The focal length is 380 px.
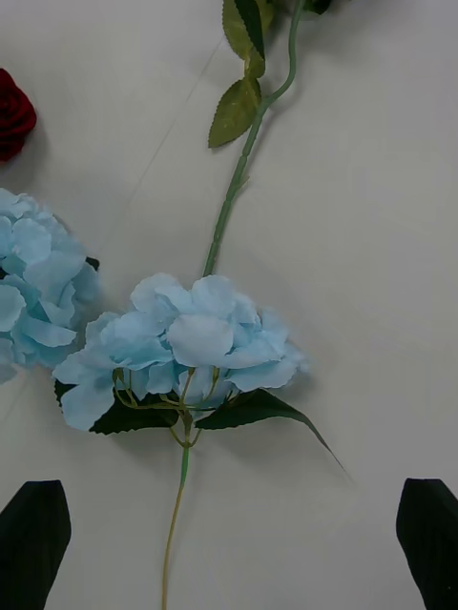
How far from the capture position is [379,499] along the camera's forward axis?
25.6 cm

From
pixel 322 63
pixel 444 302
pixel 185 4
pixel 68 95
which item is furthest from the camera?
pixel 68 95

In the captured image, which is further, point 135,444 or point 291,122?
point 135,444

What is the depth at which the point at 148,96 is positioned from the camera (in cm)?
31.3

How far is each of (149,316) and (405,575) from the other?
245mm

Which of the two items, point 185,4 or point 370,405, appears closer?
point 370,405

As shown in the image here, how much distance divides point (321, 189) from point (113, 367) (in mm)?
188

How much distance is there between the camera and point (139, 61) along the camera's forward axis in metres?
0.32

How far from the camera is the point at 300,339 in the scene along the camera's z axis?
0.896ft

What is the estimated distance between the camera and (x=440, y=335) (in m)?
0.25

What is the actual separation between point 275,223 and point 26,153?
9.83 inches

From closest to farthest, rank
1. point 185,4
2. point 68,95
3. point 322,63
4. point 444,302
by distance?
point 444,302 < point 322,63 < point 185,4 < point 68,95

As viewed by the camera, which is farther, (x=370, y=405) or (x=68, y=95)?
(x=68, y=95)

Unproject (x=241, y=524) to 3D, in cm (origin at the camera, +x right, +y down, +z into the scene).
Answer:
(1.3, 16.7, 28.4)

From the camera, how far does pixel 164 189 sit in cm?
30.7

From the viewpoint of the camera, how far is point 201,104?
29.8cm

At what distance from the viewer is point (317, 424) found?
0.27 meters

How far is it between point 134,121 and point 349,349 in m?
0.26

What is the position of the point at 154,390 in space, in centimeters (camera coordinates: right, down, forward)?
(-4.3, 5.2, 23.1)

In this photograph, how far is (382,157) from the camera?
258 millimetres

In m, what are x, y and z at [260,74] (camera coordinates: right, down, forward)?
(0.026, -0.164, 0.262)

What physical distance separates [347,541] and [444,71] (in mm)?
329

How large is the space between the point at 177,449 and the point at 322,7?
0.35m
